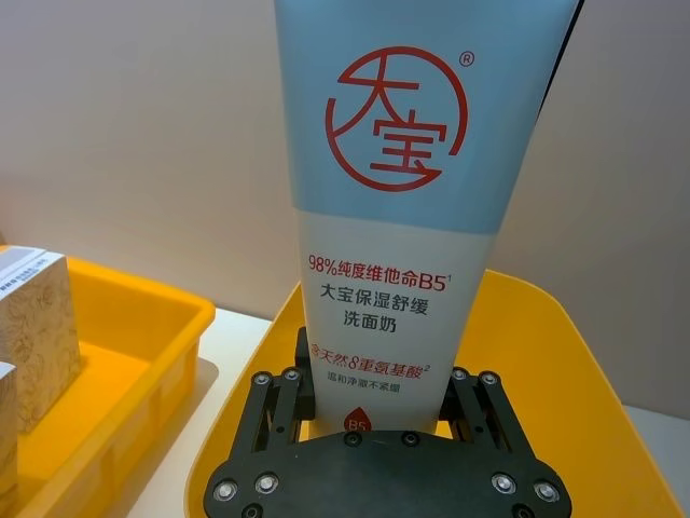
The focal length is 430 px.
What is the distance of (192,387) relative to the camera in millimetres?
328

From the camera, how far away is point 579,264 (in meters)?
0.388

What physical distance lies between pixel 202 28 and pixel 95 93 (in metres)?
0.112

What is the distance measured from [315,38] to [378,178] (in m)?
0.034

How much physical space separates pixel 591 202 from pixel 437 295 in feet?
1.031

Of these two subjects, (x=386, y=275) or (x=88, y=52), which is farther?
(x=88, y=52)

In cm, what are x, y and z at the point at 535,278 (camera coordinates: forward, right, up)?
(39.9, 17.8, -1.9)

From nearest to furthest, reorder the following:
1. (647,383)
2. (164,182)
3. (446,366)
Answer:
(446,366) < (164,182) < (647,383)

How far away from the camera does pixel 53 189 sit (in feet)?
1.319

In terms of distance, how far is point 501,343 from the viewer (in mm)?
394

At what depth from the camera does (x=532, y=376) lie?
0.353m

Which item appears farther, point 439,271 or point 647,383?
point 647,383

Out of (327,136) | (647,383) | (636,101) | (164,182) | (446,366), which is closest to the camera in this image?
(327,136)

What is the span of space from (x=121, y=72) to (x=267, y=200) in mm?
158

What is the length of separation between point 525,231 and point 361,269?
0.308 metres

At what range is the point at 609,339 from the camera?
1.376ft

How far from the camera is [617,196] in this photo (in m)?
0.359

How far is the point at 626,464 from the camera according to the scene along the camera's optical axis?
22.3 centimetres

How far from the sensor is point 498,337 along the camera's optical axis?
1.296 ft

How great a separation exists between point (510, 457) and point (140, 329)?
11.75 inches

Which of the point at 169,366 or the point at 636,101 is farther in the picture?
the point at 636,101

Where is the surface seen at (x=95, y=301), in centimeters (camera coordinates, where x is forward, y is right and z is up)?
(32.7, -19.6, -3.3)

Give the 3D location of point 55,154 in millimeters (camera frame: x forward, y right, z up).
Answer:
(386, -268, 96)
